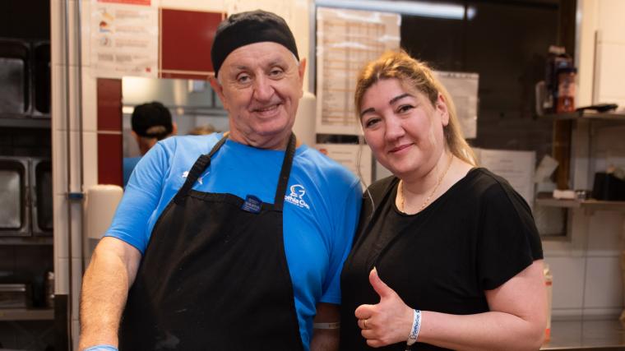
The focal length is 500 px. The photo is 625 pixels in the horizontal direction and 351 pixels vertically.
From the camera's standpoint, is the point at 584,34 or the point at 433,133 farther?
the point at 584,34

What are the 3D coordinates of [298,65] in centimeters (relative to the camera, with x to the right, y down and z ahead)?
(-4, -31, 141)

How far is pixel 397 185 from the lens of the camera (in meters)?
1.43

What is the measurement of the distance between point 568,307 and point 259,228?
6.81 ft

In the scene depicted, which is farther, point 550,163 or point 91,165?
point 550,163

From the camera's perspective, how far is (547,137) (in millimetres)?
2678

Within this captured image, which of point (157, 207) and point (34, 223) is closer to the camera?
point (157, 207)

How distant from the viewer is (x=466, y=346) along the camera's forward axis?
1.10 metres

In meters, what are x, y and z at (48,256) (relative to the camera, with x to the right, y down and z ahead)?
(-1.66, 0.51, 3.15)

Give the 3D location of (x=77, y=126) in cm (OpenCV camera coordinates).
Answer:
(-99, -21, 210)

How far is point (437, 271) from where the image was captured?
3.81ft

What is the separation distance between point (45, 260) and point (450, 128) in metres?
2.80

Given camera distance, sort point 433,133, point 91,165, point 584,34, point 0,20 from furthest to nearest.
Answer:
1. point 0,20
2. point 584,34
3. point 91,165
4. point 433,133

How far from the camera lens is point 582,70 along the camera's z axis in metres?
2.56

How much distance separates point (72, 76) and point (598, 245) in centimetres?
270

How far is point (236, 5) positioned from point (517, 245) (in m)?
1.64

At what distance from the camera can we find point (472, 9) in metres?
2.63

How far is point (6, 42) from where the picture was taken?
8.85ft

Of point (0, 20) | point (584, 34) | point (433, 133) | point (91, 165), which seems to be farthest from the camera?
point (0, 20)

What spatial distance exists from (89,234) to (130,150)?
0.39m

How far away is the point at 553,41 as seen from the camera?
270cm

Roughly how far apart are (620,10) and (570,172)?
0.86m

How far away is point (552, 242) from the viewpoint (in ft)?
8.53
